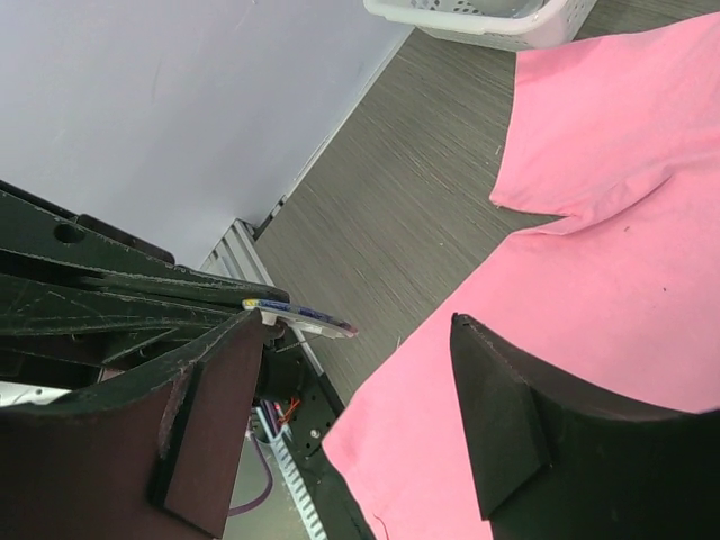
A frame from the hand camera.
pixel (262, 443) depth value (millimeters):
591
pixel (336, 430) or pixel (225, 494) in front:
pixel (225, 494)
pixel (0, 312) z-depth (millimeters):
143
